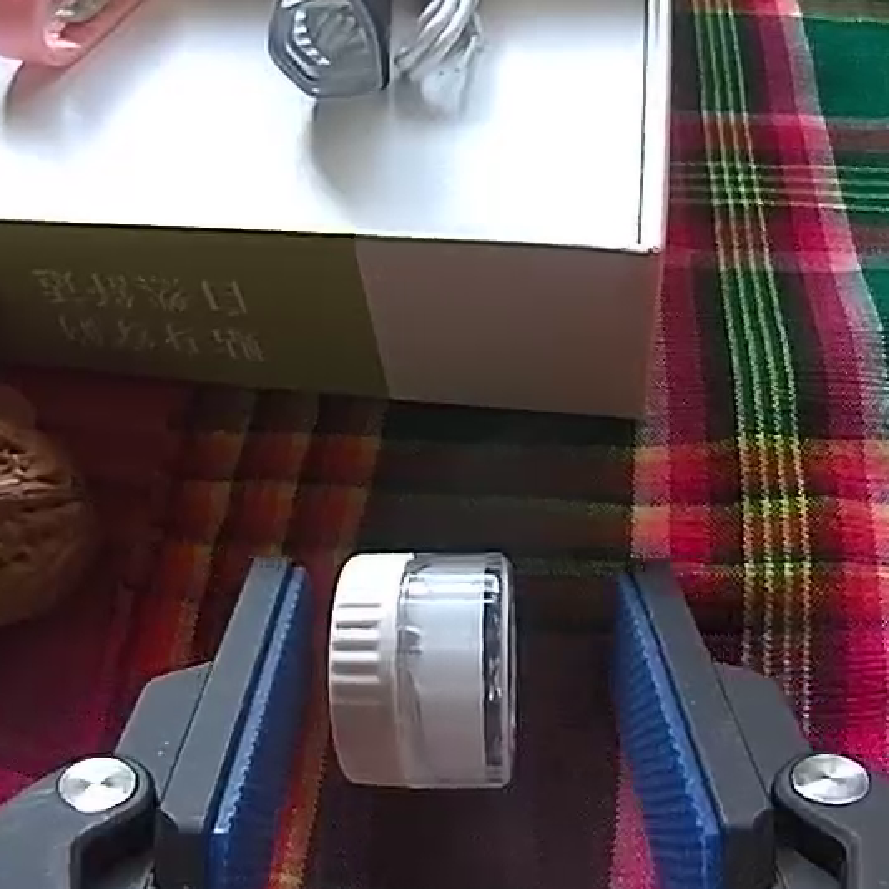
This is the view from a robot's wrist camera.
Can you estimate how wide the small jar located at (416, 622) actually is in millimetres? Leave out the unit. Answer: 19
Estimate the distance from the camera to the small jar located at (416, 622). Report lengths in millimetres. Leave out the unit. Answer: 103
